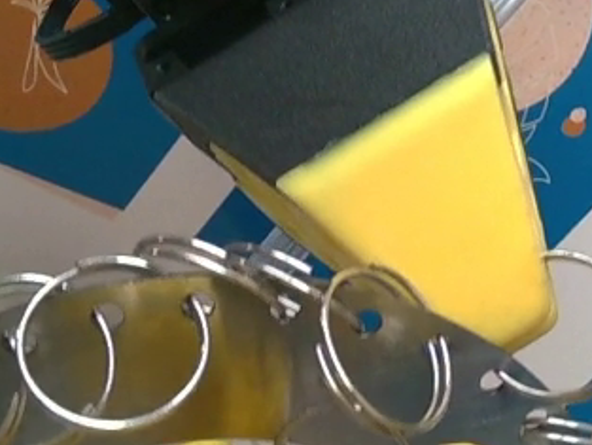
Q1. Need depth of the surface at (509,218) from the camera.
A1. 4.1 inches

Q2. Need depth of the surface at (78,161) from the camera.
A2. 30.7 inches

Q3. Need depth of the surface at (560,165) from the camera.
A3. 30.9 inches

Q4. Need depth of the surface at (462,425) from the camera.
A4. 4.2 inches

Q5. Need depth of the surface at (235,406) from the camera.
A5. 4.4 inches

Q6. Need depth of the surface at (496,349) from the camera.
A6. 4.2 inches

